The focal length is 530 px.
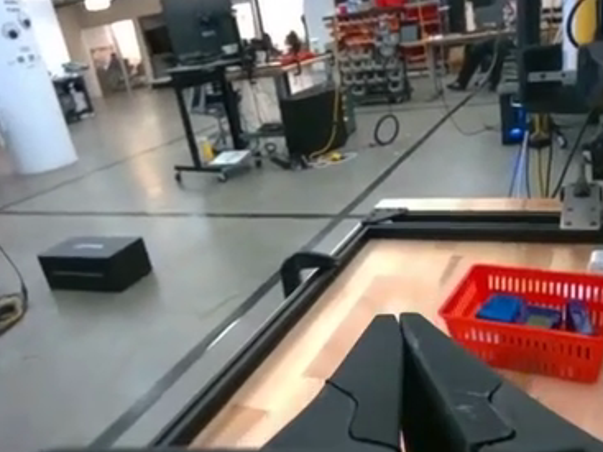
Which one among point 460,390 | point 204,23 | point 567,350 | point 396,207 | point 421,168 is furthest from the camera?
point 204,23

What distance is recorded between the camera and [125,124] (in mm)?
6302

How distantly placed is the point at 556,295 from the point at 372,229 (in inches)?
13.65

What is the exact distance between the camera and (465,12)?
5125mm

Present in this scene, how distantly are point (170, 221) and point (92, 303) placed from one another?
107.6 centimetres

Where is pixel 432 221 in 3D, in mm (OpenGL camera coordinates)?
(210, 8, -833)

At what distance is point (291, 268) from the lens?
0.730 m

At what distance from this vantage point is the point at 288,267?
73.4cm

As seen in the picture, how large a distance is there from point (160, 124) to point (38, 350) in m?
4.147

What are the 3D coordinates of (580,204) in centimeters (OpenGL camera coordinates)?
(39.8, 3.1, -72.2)

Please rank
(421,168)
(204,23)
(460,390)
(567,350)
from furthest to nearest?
(204,23), (421,168), (567,350), (460,390)

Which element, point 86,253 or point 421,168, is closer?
point 86,253

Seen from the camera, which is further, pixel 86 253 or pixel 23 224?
pixel 23 224

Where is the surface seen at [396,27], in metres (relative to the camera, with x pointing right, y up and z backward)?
(0.960, 1.981, -5.283)

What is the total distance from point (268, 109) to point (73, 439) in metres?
4.045

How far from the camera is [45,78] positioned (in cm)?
538.5

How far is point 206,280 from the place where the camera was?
2803 millimetres

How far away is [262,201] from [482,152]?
5.496 ft

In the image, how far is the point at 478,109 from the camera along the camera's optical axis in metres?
5.067

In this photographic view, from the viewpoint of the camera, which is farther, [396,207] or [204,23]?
[204,23]

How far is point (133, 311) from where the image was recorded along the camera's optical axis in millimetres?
2644

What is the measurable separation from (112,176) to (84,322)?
2.910m

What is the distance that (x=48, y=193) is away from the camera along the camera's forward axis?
16.680 ft
